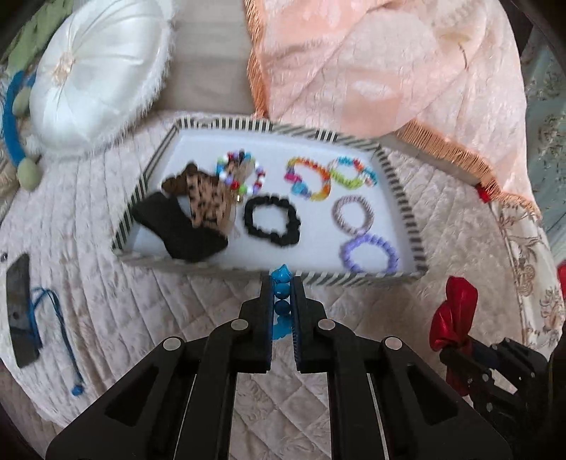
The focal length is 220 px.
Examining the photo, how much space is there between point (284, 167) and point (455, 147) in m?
0.384

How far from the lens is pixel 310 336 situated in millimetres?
77

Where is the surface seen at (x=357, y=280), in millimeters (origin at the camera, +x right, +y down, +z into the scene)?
(73, 46, 196)

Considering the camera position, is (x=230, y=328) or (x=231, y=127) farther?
(x=231, y=127)

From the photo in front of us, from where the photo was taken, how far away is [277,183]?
273 millimetres

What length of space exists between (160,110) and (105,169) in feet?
0.693

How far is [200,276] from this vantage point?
19.4cm

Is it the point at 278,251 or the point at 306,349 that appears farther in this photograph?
the point at 278,251

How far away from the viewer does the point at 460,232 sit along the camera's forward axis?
0.979ft

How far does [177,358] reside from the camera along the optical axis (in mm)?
61

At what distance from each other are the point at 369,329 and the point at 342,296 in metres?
0.046

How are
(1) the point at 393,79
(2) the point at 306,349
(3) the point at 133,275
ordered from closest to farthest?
(2) the point at 306,349, (3) the point at 133,275, (1) the point at 393,79

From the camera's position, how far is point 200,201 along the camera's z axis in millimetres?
177

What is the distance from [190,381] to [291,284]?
0.238ft

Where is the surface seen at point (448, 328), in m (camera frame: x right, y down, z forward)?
(0.130, 0.075, 0.118)

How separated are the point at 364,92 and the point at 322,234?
272 millimetres

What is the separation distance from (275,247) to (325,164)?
0.523ft

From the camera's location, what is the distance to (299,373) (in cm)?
16.1

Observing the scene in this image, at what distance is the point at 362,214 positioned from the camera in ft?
0.882

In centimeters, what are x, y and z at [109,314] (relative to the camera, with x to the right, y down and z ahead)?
(-17.0, 8.2, 15.7)

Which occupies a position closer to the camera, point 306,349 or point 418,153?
point 306,349

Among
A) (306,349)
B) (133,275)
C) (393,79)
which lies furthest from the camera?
(393,79)

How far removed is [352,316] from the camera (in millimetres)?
199
